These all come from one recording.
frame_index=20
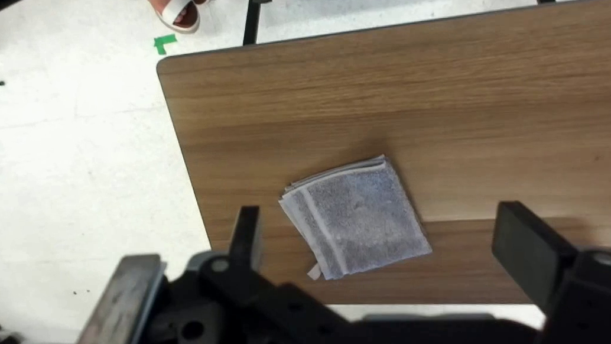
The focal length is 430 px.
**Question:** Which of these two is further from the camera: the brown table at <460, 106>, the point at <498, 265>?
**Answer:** the point at <498, 265>

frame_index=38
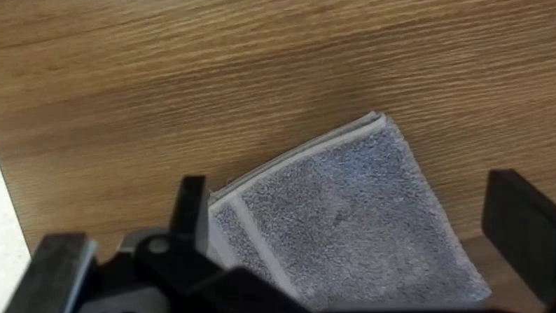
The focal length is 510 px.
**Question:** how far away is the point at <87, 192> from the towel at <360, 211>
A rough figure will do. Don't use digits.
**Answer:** twenty-one centimetres

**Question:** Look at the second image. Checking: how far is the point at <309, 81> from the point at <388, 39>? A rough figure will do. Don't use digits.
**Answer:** six centimetres

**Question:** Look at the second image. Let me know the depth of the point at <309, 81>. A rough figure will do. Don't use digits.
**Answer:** thirty-eight centimetres

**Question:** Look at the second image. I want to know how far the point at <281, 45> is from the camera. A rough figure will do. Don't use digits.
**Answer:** thirty-eight centimetres

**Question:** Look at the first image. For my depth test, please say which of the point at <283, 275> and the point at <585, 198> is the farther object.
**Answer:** the point at <283, 275>

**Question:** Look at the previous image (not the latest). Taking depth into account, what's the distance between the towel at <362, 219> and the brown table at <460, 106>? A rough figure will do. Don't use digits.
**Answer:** twenty centimetres

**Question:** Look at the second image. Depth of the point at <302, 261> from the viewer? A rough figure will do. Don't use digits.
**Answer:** thirty-eight centimetres

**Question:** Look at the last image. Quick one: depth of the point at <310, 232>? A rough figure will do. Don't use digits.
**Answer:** thirty-eight centimetres

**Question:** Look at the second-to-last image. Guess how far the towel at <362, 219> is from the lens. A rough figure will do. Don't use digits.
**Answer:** sixty-one centimetres

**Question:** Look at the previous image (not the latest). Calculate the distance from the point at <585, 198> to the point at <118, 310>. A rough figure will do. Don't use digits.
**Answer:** sixty-three centimetres

